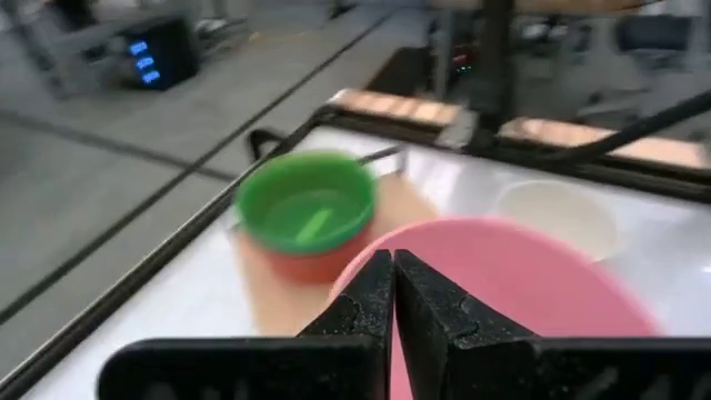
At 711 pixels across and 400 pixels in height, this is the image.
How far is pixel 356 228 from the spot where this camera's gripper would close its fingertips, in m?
0.162

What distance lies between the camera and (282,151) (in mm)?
727

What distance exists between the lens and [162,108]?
2.813m

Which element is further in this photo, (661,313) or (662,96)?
(662,96)

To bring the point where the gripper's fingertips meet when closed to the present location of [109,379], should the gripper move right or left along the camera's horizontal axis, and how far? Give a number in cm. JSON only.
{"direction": "left", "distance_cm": 3.5}

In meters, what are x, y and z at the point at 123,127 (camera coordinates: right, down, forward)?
(-1.725, -0.563, 2.617)

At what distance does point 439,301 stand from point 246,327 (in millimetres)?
431

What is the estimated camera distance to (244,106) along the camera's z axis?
108.06 inches

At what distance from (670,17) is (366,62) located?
2.092 m

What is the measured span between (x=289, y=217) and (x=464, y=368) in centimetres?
29.4

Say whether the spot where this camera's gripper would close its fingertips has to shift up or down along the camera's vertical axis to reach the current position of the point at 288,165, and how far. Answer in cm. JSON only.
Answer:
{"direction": "up", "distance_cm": 5.6}

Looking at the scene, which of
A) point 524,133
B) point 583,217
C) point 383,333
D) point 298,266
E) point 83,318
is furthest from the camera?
point 524,133

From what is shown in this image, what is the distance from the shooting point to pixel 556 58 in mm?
2599

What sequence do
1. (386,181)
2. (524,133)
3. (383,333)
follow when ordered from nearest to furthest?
(383,333) → (386,181) → (524,133)

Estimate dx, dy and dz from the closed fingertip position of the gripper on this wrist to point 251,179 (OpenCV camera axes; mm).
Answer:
(-106, -41, 212)

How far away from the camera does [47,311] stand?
4.922 ft

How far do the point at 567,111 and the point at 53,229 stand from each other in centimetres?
315.5

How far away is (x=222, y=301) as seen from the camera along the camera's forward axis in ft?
1.572

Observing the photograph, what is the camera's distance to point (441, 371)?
6.2cm

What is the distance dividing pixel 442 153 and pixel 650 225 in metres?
0.344

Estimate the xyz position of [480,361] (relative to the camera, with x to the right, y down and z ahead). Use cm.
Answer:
(1.6, 2.1, 4.7)

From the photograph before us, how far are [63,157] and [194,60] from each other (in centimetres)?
138.0

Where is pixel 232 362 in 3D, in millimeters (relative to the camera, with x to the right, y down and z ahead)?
(-12, 16, 35)

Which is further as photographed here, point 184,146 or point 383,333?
point 184,146

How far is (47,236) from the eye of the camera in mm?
1831

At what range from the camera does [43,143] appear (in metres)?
2.521

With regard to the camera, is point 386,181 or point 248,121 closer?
point 386,181
